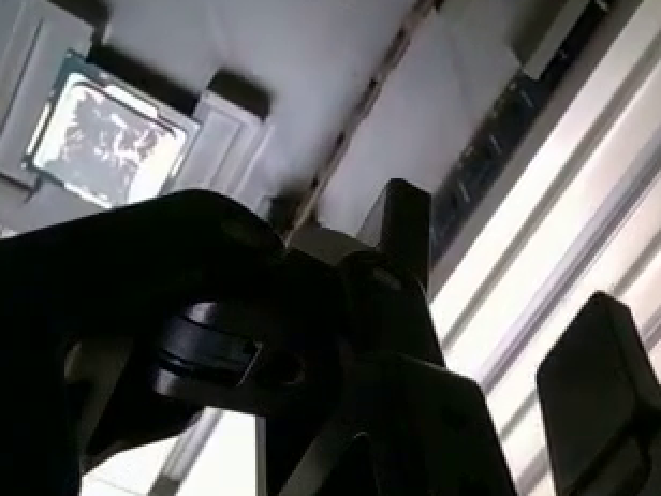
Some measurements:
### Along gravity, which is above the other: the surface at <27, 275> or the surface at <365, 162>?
the surface at <27, 275>

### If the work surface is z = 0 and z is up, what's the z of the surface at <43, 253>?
15.2 cm

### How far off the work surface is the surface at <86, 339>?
16.1 cm

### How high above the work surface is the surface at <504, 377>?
0.0 cm

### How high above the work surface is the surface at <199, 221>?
13.7 cm

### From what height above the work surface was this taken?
23.6 cm

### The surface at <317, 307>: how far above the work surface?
13.7 cm

